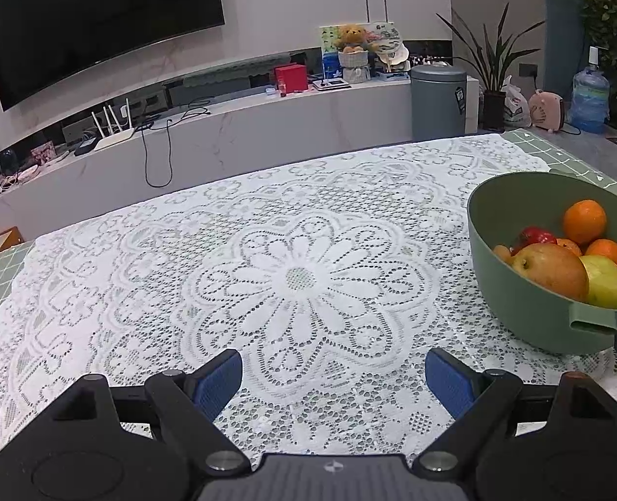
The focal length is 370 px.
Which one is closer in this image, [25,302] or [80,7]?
[25,302]

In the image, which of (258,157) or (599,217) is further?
(258,157)

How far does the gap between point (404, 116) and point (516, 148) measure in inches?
46.26

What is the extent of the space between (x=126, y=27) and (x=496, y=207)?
1707mm

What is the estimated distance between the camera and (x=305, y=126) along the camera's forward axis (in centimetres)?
158.9

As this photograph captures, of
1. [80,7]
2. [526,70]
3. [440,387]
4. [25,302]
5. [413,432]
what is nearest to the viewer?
[440,387]

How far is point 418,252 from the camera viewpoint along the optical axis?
0.365m

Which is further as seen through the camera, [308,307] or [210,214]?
[210,214]

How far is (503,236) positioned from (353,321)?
178 mm

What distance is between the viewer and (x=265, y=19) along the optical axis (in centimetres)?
149.0

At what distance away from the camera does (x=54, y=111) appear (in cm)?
145.1

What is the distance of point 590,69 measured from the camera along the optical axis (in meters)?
1.608

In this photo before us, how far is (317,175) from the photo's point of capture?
549 millimetres

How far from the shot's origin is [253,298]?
0.345 metres

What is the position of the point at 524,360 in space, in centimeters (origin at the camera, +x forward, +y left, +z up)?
(23.8, -16.7, -8.4)

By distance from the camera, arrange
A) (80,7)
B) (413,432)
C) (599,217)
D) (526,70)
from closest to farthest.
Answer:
(413,432) < (599,217) < (80,7) < (526,70)

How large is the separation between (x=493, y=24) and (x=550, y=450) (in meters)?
2.345

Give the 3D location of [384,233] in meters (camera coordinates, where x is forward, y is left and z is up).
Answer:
(0.403, -0.085, 0.019)

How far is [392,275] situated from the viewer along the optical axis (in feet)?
1.126

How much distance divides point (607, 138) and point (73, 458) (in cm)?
267.2

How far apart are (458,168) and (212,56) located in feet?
4.861

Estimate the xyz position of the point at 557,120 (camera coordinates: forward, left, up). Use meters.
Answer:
(1.702, -1.456, 0.797)

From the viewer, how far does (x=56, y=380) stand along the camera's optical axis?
0.286 m
